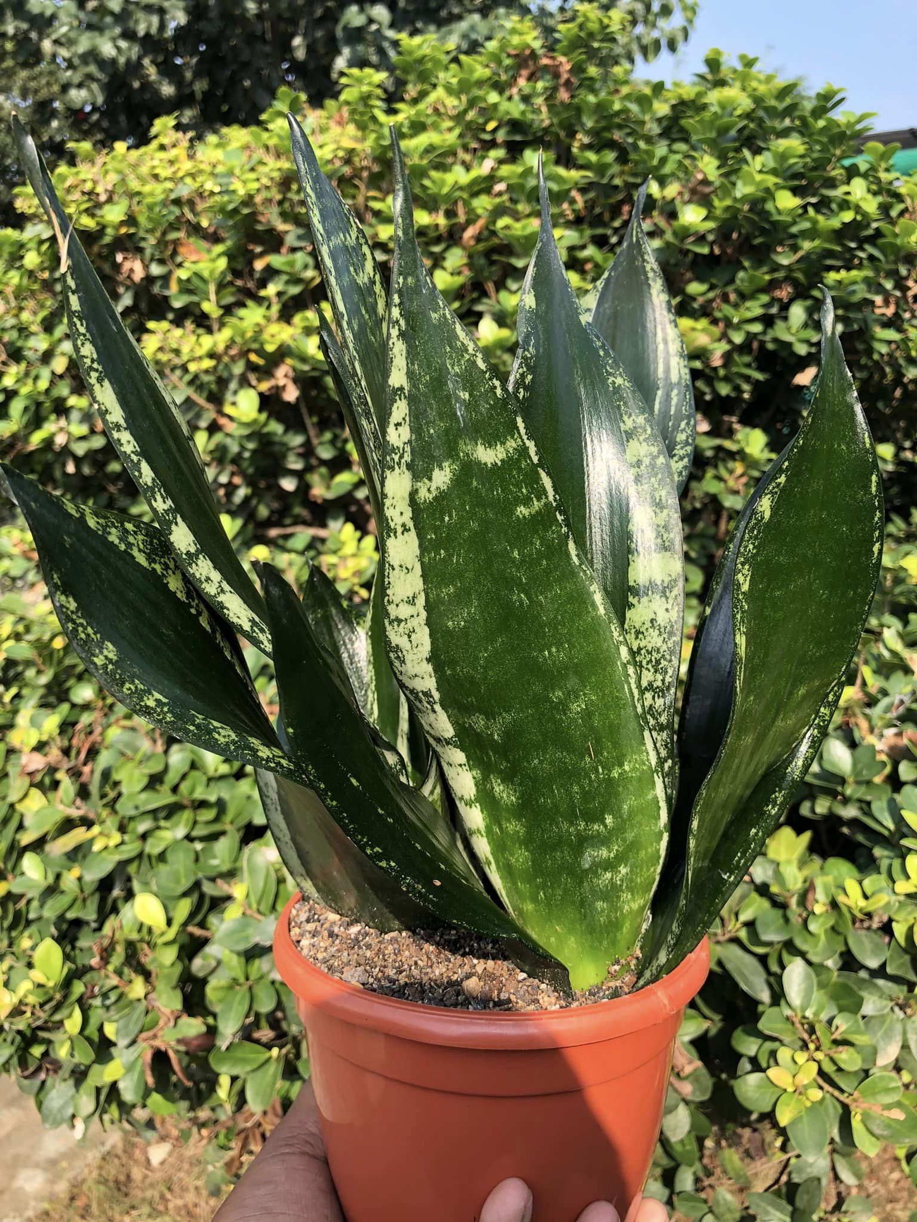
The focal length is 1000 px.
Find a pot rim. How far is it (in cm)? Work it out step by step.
Position in the image: (487, 1021)
Edge pixels: (296, 995), (674, 1013)
Size in the image = √((674 − 296)² + (1013 − 995)²) = 378 px
Actual size ≈ 12.0 cm
Depth = focal length × actual size / size in the image = 1000 × 12.0 / 378 = 31.7 cm
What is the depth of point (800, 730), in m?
0.311
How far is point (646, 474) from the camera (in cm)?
33.6
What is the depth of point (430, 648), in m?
0.277
